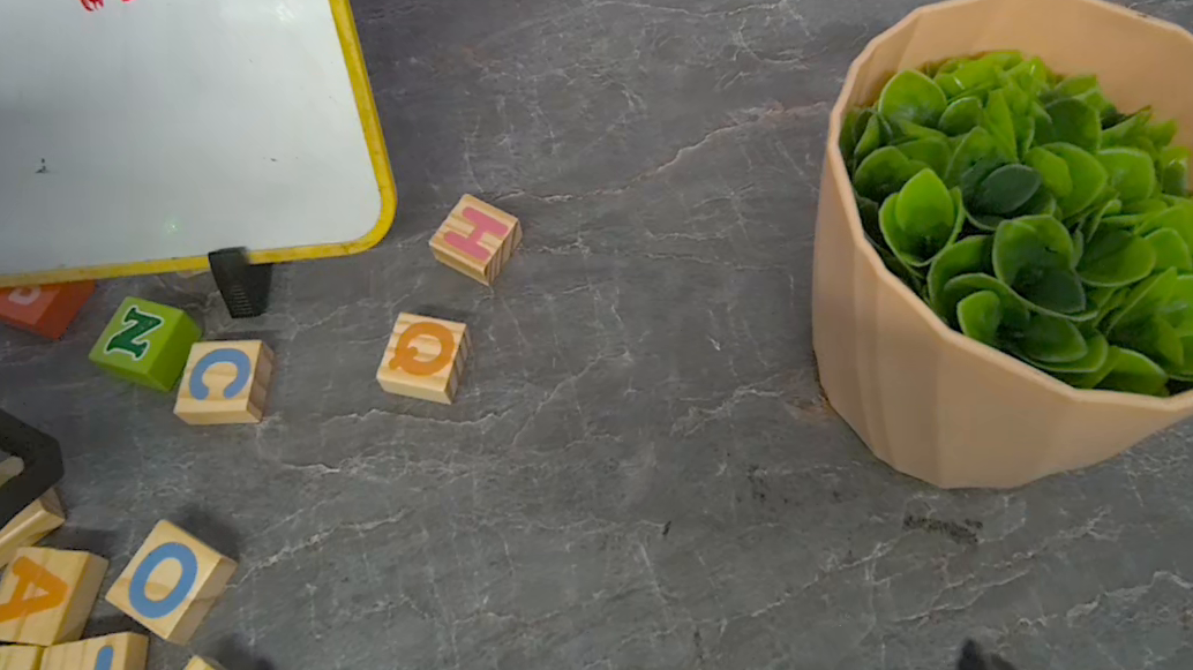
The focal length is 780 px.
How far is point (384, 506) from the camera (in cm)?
30.5
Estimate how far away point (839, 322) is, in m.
0.25
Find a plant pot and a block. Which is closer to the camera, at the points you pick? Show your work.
Plant pot: at (1058, 361), depth: about 19.9 cm
Block: at (39, 594), depth: about 27.9 cm
Comparison: 19.9 < 27.9
Closer to the camera: plant pot
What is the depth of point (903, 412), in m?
0.24
